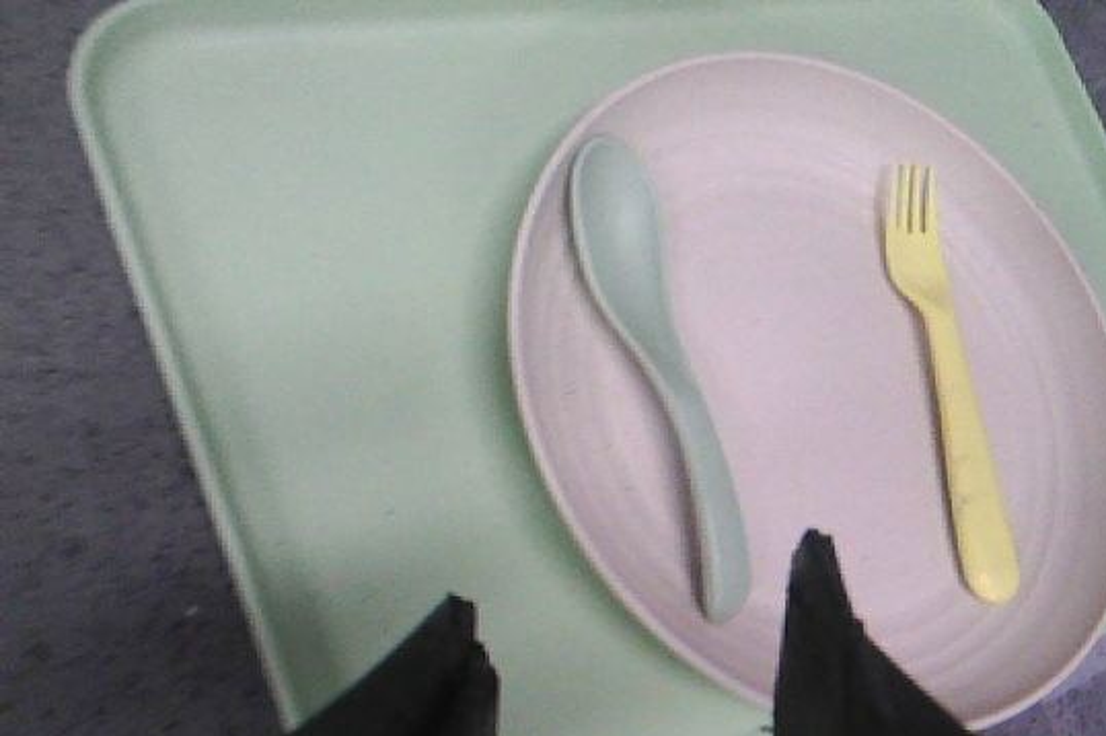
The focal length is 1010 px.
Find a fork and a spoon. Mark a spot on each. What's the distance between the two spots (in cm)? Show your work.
Fork: at (915, 266), depth ≈ 36.6 cm
Spoon: at (613, 200), depth ≈ 30.0 cm
Offset in the image plane ≈ 10.7 cm
Depth offset = 36.6 − 30.0 = 6.6 cm
Total distance = √(offset in the image plane² + depth offset²) = √(10.7² + 6.6²) = 12.6 cm
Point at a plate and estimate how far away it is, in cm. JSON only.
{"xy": [769, 153], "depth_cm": 35.6}
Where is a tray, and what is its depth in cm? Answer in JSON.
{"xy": [317, 165], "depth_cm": 28.7}
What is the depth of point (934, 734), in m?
0.09
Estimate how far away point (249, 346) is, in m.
0.27
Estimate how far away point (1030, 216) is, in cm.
36.5
